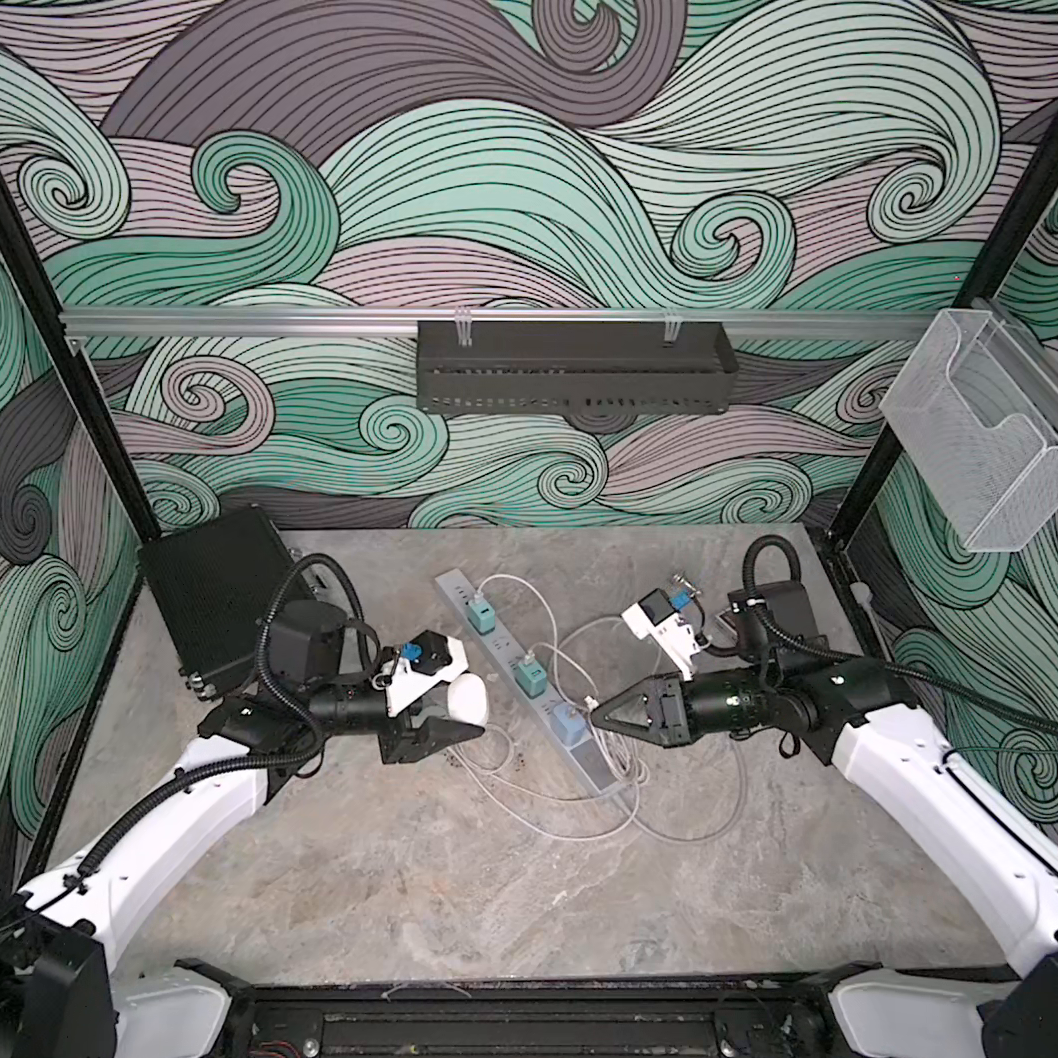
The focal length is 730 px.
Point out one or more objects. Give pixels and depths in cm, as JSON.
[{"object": "small teal usb charger", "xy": [483, 619], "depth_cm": 103.5}, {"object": "beige coiled cable", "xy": [624, 837], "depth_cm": 89.9}, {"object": "white usb cable", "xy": [638, 793], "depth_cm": 93.0}]
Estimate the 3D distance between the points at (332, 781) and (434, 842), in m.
0.158
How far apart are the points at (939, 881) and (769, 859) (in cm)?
19.6
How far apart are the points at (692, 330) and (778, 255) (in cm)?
13.3
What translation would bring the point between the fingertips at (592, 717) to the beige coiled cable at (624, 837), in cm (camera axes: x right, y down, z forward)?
6.8, 17.7, 16.3
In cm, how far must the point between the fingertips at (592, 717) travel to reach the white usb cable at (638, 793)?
25.1
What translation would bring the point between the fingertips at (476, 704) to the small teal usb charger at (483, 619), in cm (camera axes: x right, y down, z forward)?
1.5, -7.8, 27.7
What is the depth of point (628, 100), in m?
0.795
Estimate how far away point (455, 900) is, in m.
0.850
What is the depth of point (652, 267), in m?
0.931
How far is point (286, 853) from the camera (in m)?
0.887
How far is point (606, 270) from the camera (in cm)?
93.4
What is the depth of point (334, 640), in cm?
64.6
